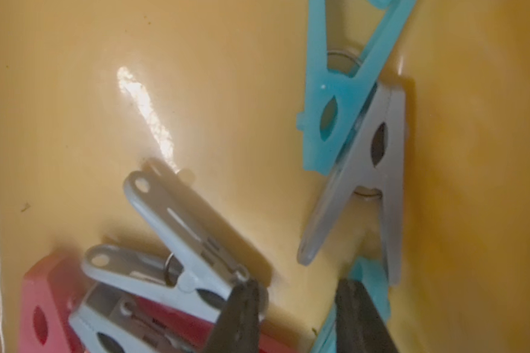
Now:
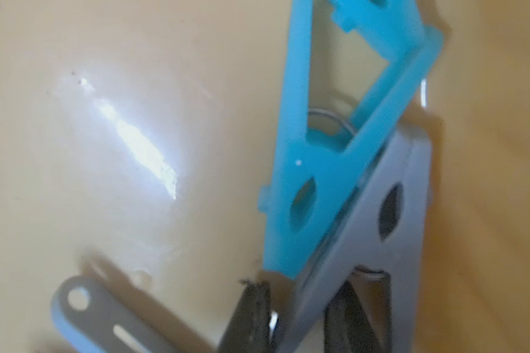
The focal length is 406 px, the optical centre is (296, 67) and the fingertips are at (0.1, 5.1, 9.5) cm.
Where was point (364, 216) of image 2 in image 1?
[360, 148]
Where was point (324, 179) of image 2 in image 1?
[342, 97]
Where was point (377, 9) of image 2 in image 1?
out of view
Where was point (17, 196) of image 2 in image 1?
[99, 111]
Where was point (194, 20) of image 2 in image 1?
out of view
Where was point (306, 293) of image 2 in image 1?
[325, 202]
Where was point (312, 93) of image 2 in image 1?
[329, 37]
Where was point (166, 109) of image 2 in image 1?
[215, 49]
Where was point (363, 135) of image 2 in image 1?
[367, 65]
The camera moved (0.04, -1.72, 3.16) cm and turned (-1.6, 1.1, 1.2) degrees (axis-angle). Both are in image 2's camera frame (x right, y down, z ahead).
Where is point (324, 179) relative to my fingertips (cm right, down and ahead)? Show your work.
Same point in image 1: (342, 97)
Lens distortion: small
Without the rotation = (342, 97) rotated by (1.6, -1.1, -1.2) degrees = (335, 85)
Disparity in y = 85 - 179 = -94 px
Pixels from centre = 85 - 67 = 18 px
Depth = (focal length * move down - pixels from centre * move ahead) / disparity = (406 * (-1.72) - 18 * 3.16) / (-94) = (-698.32 - 56.88) / (-94) = -755.2 / (-94) = 8.0 cm
Right of the camera = (x - centre x) * depth / focal length = (324 - 296) * 8.0 / 406 = 0.6 cm
Down from the camera = (y - centre y) * depth / focal length = (179 - 67) * 8.0 / 406 = 2.2 cm
From the fingertips = (right, down, depth) - fingertips = (0.6, 2.2, 8.0) - (0.1, 5.1, 9.5) = (0.5, -2.9, -1.5) cm
Between the fingers? no
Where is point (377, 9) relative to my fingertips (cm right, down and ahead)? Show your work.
Same point in image 1: out of view, so can't triangulate
Depth by eye ~ 7.8 cm
Right of the camera = (x - centre x) * depth / focal length = (377 - 296) * 7.8 / 406 = 1.6 cm
Down from the camera = (y - centre y) * depth / focal length = (9 - 67) * 7.8 / 406 = -1.1 cm
From the fingertips = (right, down, depth) - fingertips = (1.6, -1.1, 7.8) - (0.1, 5.1, 9.5) = (1.5, -6.2, -1.7) cm
Between the fingers? no
